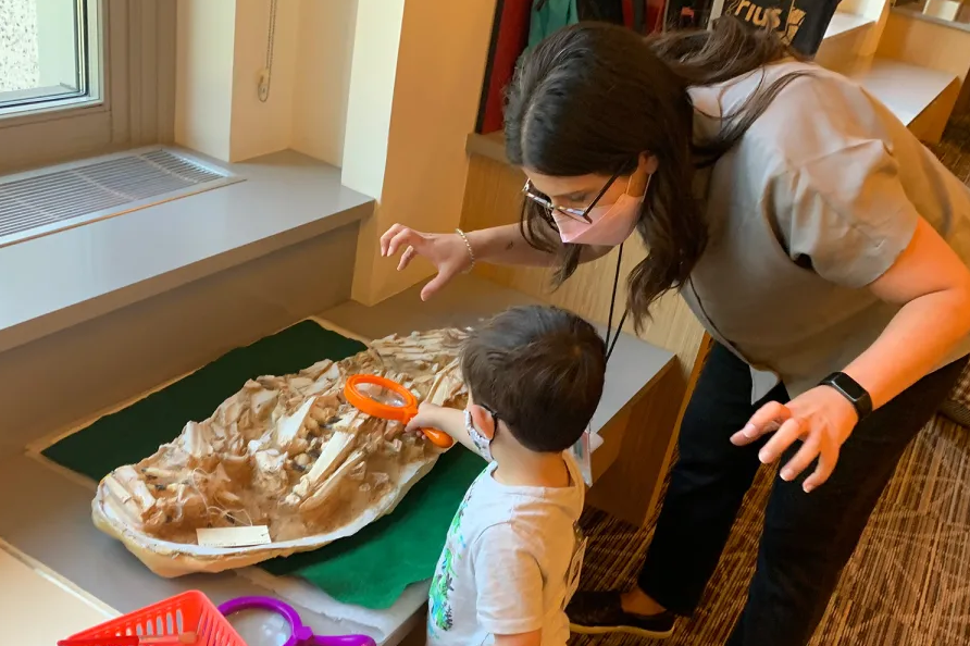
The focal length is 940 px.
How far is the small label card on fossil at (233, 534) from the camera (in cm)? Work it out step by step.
Endpoints: (196, 538), (270, 535)
True size ≈ 9.1 cm
Size in the image = √((270 - 196)² + (538 - 535)²) = 74 px
Distance = focal length · true size / size in the image = 940 · 9.1 / 74 = 115.6 cm
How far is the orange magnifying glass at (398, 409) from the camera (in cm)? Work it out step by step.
Endpoints: (344, 390), (454, 441)
True size ≈ 17.7 cm
Size in the image = √((454 - 344)² + (441 - 390)²) = 121 px
Distance = focal length · true size / size in the image = 940 · 17.7 / 121 = 137.5 cm
